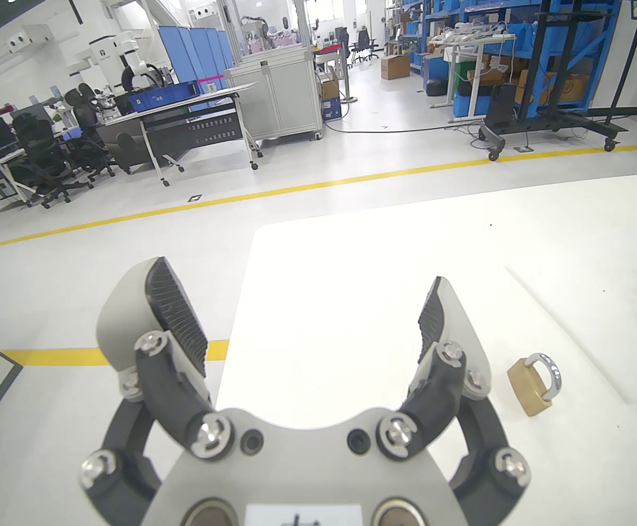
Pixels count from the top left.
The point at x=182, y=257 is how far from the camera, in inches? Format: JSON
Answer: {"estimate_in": 69.1}
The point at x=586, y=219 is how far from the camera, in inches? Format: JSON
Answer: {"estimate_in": 15.2}
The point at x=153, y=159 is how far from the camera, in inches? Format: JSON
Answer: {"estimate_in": 106.3}
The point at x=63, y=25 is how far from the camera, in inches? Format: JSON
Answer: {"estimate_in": 154.5}
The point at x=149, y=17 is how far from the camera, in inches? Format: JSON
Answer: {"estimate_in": 189.3}
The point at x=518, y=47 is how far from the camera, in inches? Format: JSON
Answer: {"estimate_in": 92.3}
